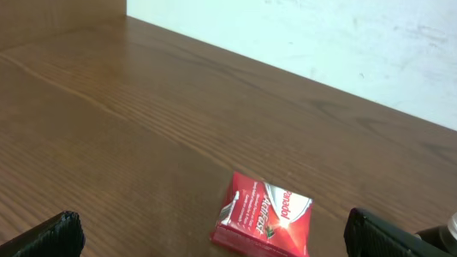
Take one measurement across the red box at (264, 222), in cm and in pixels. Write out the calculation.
Real size ≈ 7.8 cm
Endpoints: (223, 208), (306, 238)
Size in pixels = √((306 − 223)² + (238 − 208)²) = 88 px
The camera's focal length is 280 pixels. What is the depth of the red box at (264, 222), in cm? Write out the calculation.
Distance = focal length × real size / size in pixels = 280 × 7.8 / 88 = 24.8 cm
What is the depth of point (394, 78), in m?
0.51
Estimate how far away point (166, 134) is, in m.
0.38
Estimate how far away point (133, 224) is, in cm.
26.5
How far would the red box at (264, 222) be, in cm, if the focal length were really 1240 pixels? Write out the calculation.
Distance = focal length × real size / size in pixels = 1240 × 7.8 / 88 = 109.9 cm
